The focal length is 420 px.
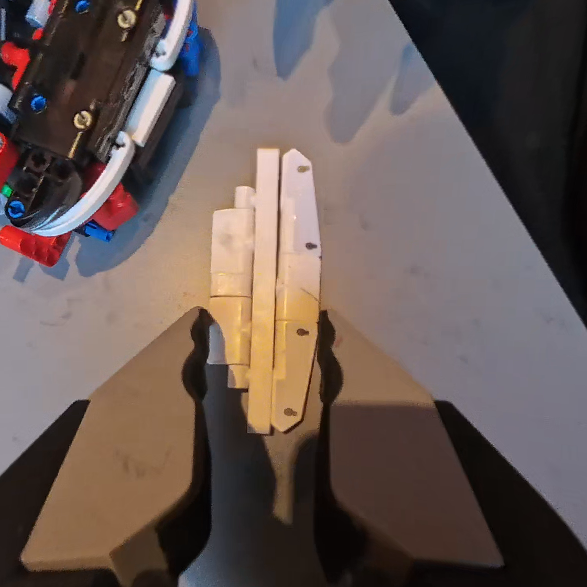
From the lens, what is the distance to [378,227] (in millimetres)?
164

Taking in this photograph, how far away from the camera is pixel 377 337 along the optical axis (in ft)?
0.509

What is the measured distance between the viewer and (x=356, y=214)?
6.49 inches

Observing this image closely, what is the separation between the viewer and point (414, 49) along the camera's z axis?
179mm

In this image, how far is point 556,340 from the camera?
155mm

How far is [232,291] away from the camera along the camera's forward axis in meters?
0.151

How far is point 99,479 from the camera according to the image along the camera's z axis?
6.8cm

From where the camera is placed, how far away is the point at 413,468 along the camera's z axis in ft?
0.246

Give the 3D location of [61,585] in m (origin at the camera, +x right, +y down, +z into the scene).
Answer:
(-0.033, 0.042, 0.052)

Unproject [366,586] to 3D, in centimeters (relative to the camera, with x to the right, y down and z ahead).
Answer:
(1.0, 4.2, 5.4)

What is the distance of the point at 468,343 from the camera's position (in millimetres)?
155

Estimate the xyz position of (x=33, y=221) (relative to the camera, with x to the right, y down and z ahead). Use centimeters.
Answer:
(-7.9, -2.0, 12.6)
